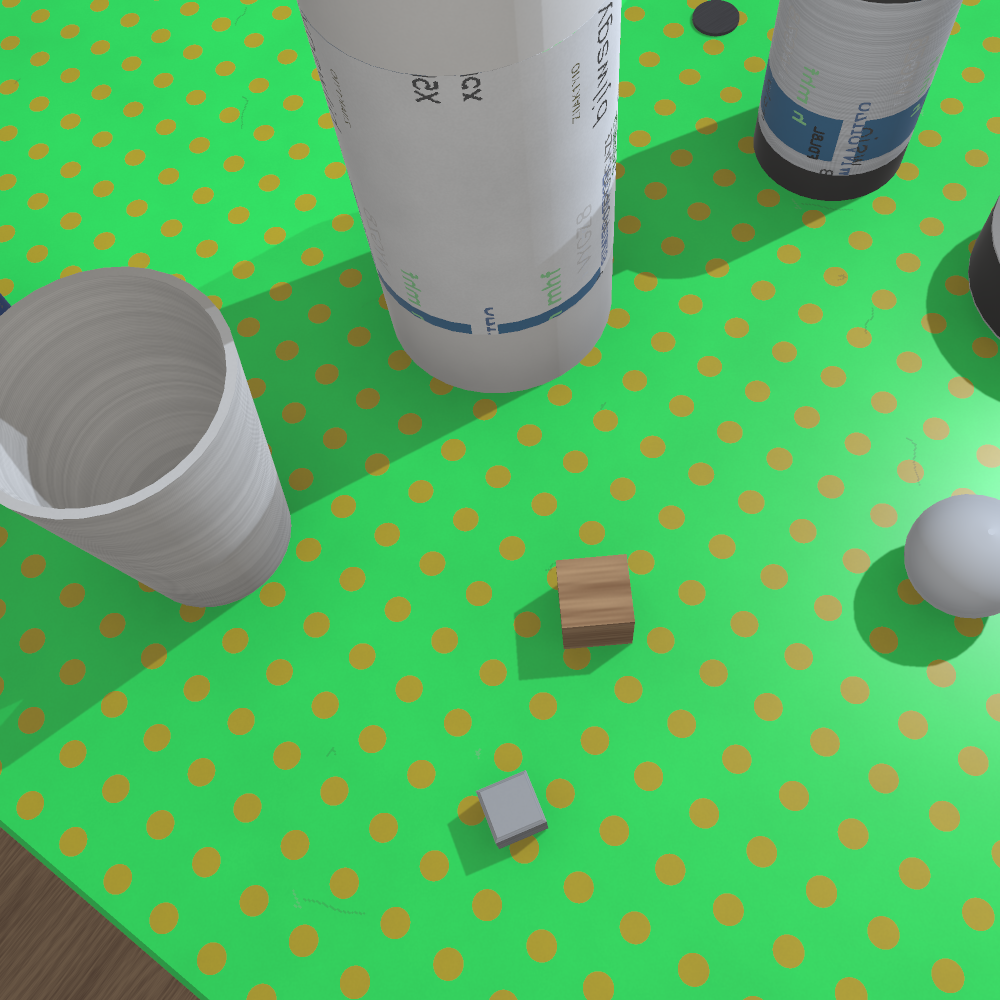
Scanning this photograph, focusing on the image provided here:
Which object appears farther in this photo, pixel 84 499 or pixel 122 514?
pixel 84 499

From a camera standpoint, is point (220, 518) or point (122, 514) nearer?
point (122, 514)

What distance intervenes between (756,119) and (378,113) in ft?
0.74

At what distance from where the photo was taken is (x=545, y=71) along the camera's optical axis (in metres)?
0.27

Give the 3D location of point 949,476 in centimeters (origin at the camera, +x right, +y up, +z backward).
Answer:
(15.9, 0.8, -37.6)

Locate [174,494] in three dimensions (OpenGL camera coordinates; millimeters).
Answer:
(-87, 1, -285)

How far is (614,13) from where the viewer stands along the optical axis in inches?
11.10

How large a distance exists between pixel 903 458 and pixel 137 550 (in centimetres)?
26.1

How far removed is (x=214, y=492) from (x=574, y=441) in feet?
0.47

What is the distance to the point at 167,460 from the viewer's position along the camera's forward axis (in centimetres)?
38.4

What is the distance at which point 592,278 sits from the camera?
369 mm

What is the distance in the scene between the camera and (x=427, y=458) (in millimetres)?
395

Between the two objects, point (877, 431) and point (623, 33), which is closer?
point (877, 431)

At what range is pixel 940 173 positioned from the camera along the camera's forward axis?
432 millimetres

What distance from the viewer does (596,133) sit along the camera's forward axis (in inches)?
12.14

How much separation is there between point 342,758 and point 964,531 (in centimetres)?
21.0

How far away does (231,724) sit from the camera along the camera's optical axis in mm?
359
